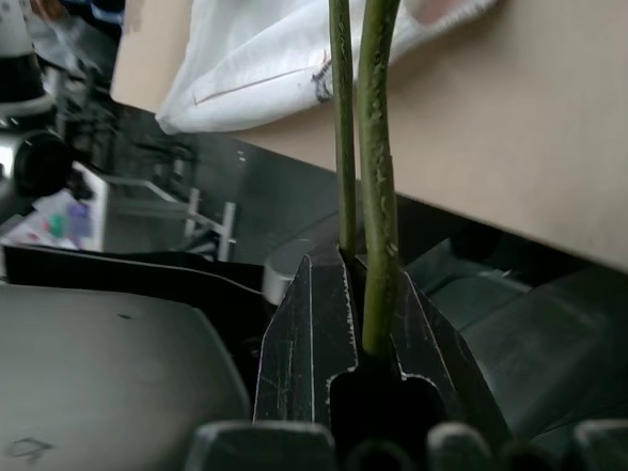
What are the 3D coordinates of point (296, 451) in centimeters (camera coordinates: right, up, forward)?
(-0.2, -2.3, 4.5)

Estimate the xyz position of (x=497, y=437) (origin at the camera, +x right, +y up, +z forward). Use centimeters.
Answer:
(2.4, -2.7, 5.5)

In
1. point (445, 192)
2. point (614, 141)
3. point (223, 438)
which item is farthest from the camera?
point (445, 192)

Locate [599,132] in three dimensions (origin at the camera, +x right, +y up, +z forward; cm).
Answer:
(10.2, 3.7, 14.7)

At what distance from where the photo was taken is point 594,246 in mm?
148

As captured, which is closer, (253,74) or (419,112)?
(419,112)

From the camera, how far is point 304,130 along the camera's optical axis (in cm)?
27.1

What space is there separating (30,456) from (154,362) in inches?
2.99

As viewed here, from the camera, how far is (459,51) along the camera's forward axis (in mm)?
186

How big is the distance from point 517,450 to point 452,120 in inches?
6.54

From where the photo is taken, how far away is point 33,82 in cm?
40.7

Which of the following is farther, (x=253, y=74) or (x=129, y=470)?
(x=253, y=74)

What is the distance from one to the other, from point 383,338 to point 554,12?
0.532ft

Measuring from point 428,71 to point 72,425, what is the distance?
0.248 m

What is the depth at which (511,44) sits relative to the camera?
170mm

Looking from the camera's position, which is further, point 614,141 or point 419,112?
point 419,112

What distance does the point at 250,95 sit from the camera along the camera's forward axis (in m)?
0.273

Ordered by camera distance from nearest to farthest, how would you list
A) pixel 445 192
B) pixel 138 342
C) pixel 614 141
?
pixel 614 141 < pixel 445 192 < pixel 138 342

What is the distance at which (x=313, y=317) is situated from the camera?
64mm

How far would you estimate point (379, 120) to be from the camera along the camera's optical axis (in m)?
0.056

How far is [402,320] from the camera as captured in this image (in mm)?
64

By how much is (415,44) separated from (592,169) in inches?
3.59
